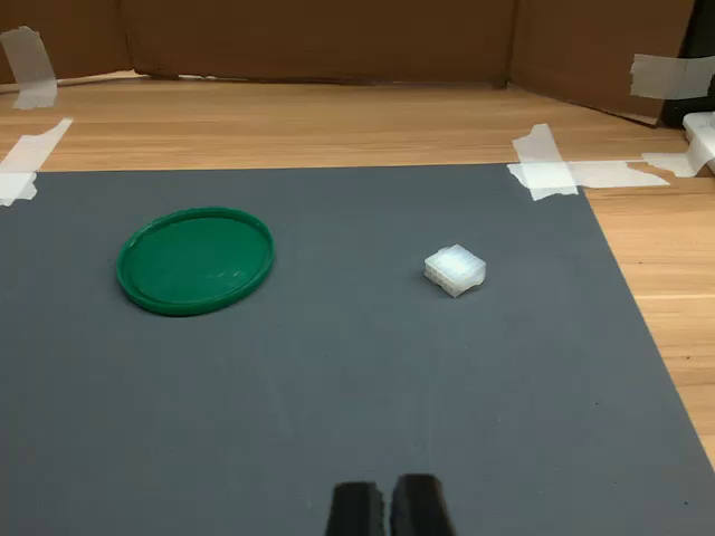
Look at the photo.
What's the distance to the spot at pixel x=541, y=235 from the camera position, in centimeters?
40.9 centimeters
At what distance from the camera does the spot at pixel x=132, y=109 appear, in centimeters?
54.3 centimeters
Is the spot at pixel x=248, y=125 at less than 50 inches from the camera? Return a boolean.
true
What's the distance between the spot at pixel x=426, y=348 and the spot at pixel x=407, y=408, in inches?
1.5 inches
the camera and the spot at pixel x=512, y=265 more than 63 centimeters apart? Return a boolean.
false
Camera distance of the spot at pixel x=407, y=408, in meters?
0.312 meters
